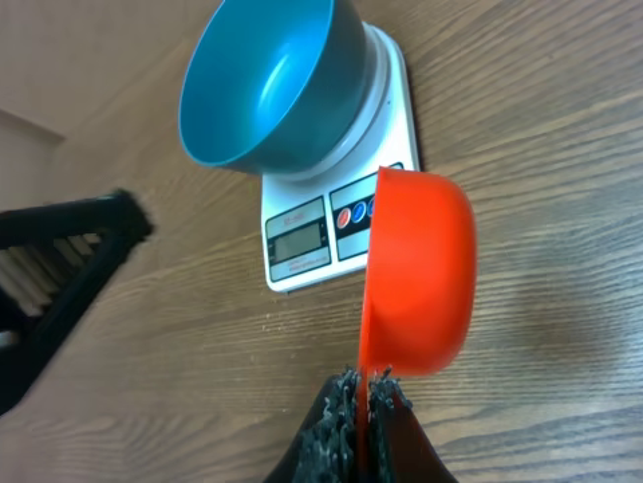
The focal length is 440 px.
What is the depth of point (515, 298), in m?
0.254
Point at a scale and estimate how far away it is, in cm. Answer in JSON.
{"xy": [316, 201], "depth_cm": 34.4}
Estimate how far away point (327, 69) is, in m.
0.264
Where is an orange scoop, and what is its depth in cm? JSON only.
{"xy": [421, 266], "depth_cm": 10.6}
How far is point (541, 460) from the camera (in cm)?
22.3
